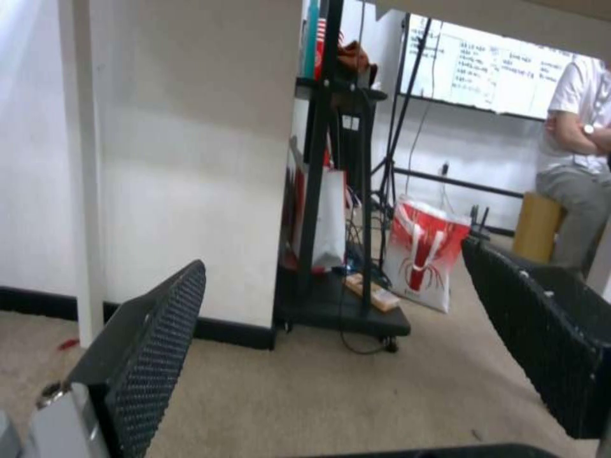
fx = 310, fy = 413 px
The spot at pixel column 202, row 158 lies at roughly 74.3 cm from the camera.
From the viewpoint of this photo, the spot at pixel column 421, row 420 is 73.1 cm away.
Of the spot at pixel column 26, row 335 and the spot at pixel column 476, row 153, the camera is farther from the spot at pixel column 476, row 153.
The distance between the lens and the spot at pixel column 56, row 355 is 70.0 cm.
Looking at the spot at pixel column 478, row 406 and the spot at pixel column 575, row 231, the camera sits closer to the spot at pixel column 478, row 406.
